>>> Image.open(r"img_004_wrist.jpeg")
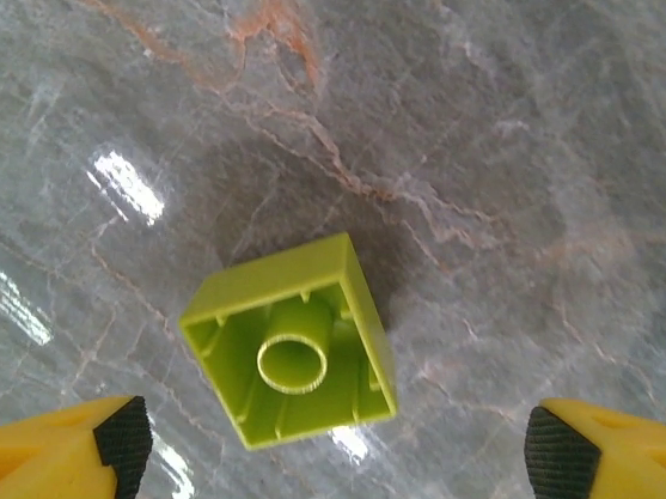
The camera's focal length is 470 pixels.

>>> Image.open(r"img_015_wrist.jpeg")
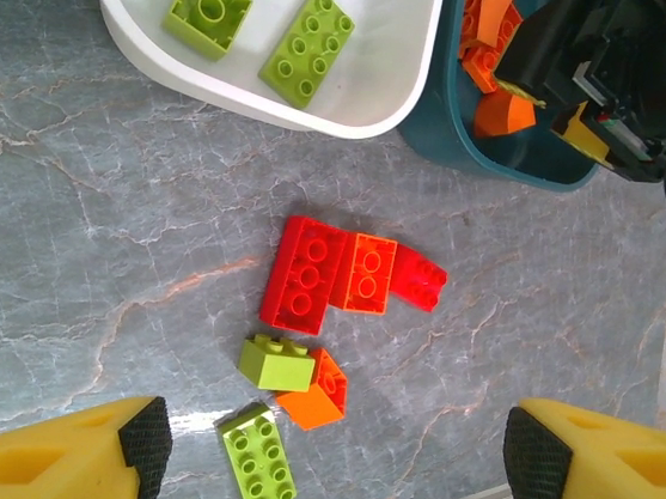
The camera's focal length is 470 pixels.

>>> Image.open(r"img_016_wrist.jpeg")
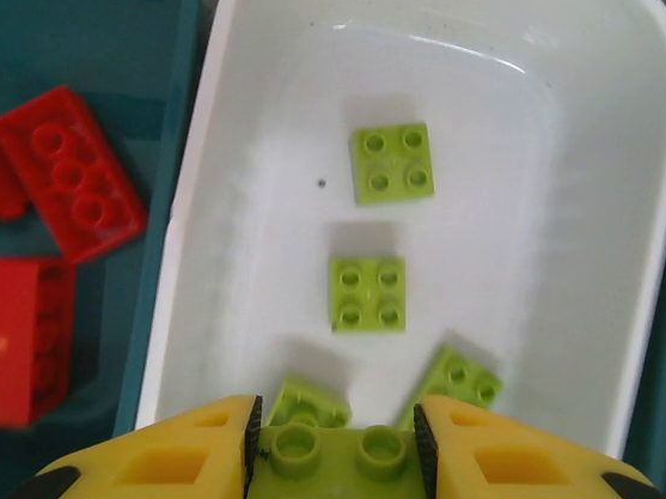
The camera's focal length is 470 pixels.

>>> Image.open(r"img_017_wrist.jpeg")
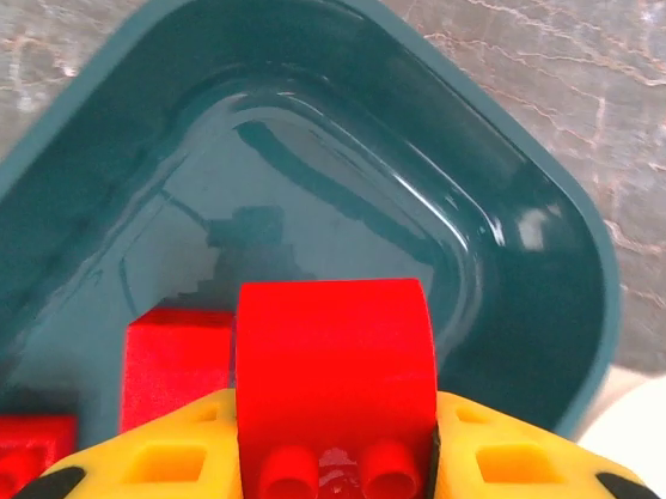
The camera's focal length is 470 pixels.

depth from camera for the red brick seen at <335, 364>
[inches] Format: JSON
{"answer_in": 2.7}
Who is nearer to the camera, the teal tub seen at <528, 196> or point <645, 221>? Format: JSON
{"answer": "teal tub seen at <528, 196>"}
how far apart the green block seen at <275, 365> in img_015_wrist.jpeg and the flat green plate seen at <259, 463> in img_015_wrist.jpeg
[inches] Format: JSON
{"answer_in": 2.8}
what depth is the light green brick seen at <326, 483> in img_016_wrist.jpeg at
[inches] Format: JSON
{"answer_in": 3.4}
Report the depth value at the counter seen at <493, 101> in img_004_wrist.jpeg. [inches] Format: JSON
{"answer_in": 3.4}
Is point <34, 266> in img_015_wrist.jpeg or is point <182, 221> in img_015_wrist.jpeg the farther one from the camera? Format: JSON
{"answer": "point <182, 221> in img_015_wrist.jpeg"}
